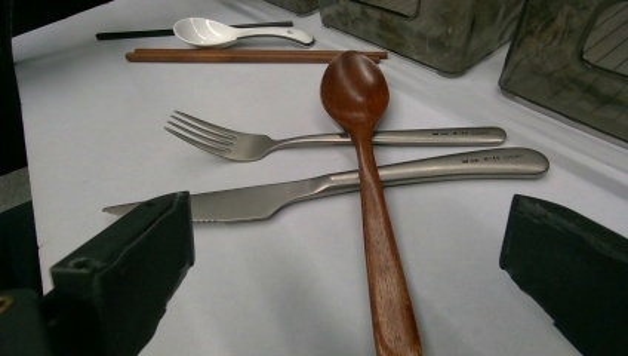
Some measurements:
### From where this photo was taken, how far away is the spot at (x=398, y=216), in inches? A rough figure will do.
6 inches

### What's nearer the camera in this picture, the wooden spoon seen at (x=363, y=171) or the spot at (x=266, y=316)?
The spot at (x=266, y=316)

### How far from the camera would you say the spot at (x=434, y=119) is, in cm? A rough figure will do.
19 centimetres

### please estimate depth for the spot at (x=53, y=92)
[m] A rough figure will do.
0.31 metres

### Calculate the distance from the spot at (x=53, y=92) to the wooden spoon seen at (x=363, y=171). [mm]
320 millimetres

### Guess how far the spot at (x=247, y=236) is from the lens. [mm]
158 millimetres

